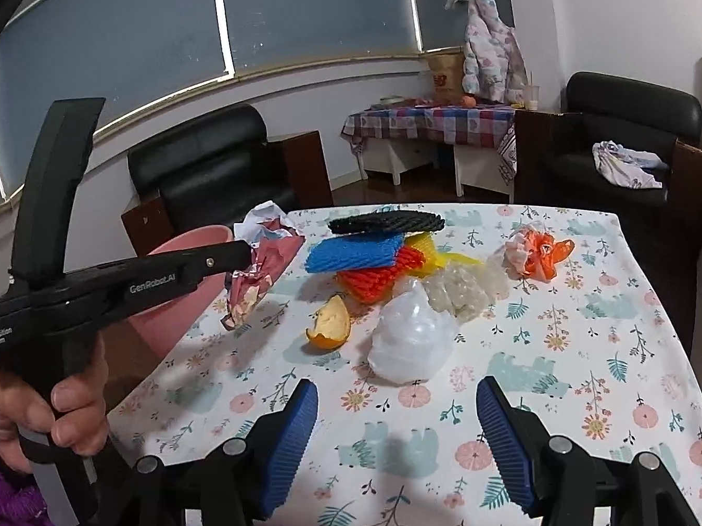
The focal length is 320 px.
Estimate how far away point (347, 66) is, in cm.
177.1
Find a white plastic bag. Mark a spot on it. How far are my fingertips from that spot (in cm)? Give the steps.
Where the fingertips would meet: pixel (401, 391), depth ≈ 12.9 cm
White plastic bag: pixel (410, 338), depth ≈ 20.4 cm
Ahead = object depth - fingertip depth = 20.4 - 12.9 = 7.5 cm
Right of the fingertips ≈ 0.6 cm
Down from the fingertips ≈ -1.4 cm
Total distance = √(ahead² + right² + down²) = √(7.5² + 0.6² + (-1.4)²) = 7.7 cm
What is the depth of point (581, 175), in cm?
108.2
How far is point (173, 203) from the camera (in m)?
1.237
